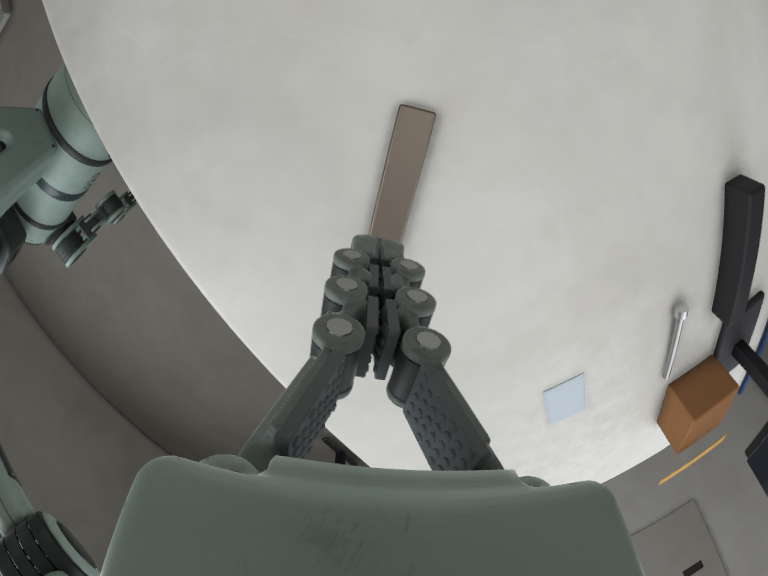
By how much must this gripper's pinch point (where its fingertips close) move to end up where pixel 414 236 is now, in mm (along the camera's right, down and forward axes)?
(37, -48, 197)

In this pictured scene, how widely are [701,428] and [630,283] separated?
1.648 feet

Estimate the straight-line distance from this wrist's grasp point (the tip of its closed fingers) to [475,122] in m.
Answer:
0.226

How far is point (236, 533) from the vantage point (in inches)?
1.15

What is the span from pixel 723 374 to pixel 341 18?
3.101 ft

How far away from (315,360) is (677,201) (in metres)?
0.510

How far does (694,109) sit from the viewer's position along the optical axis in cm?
25.2

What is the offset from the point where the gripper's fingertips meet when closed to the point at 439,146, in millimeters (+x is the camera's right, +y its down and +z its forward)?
(58, -131, 149)

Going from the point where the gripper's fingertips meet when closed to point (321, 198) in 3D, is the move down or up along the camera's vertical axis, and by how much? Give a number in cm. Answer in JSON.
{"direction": "up", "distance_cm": 8.4}

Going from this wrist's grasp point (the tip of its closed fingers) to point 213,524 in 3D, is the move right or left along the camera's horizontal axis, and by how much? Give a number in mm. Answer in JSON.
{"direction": "left", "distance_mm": 17}

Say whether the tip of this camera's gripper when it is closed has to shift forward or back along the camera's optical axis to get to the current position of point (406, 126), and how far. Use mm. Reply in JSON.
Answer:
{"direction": "forward", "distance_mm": 131}

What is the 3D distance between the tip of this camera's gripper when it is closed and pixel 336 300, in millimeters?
45

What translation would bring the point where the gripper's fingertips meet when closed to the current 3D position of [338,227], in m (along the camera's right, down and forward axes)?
(-0.043, -0.056, 0.189)

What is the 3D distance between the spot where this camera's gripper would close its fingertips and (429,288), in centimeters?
23.8

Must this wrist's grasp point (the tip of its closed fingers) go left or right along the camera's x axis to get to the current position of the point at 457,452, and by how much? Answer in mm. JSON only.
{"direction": "right", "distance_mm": 22}

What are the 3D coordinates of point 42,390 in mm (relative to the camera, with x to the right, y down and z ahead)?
(-2130, 639, 1193)

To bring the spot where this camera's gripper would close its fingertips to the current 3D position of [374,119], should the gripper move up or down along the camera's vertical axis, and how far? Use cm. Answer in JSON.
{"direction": "up", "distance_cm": 15.2}

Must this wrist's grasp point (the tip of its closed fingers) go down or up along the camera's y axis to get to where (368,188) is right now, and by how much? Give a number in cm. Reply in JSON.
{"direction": "up", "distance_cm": 9.2}

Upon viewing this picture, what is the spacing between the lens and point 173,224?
0.325 metres

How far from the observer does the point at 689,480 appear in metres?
1.051
